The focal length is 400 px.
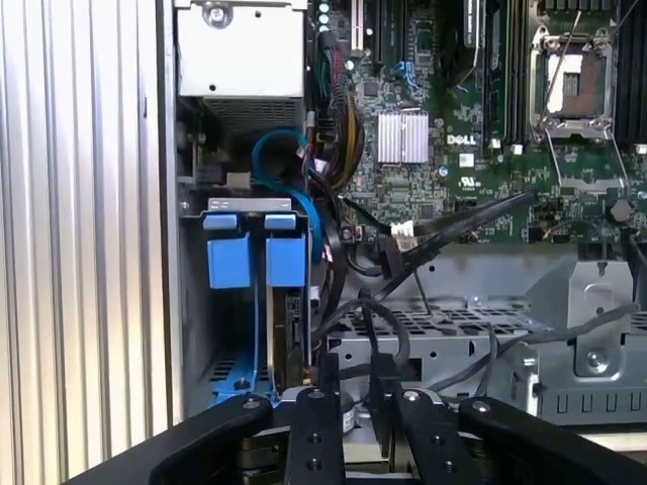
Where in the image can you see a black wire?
(366, 318)

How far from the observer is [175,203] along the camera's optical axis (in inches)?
7.88

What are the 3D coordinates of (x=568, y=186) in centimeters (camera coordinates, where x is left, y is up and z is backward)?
(-20.3, 5.0, -32.8)

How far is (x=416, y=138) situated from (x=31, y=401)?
0.420 meters

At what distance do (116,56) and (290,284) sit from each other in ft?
0.934

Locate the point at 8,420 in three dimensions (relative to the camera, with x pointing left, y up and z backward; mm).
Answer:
(288, -159, -361)

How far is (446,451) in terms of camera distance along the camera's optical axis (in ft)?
0.280

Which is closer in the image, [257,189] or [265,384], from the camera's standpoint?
[265,384]

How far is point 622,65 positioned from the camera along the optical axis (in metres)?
0.353

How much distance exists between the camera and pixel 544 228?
0.364 m

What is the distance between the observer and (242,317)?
358 mm

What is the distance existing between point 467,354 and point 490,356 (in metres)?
0.029

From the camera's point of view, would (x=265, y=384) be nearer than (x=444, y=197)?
Yes

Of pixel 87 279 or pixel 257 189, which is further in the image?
pixel 87 279

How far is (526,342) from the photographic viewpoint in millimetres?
249

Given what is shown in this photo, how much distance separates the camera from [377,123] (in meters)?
0.345

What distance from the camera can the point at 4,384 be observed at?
0.360 meters

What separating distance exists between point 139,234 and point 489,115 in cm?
32.8

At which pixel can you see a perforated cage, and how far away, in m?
(445, 323), 0.317 m
